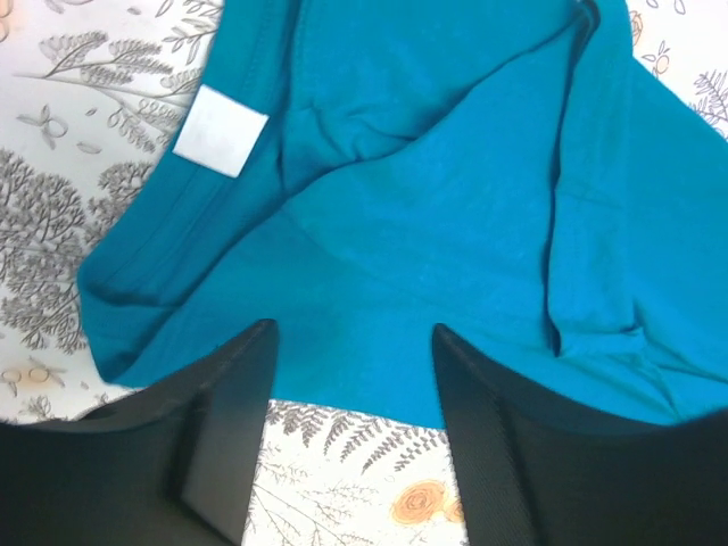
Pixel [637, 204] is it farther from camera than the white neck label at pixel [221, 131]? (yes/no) yes
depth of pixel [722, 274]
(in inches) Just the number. 10.9
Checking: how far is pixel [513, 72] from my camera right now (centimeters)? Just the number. 17.6
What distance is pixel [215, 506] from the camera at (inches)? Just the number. 3.4
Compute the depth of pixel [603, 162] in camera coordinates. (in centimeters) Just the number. 20.2
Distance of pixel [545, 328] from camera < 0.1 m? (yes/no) no
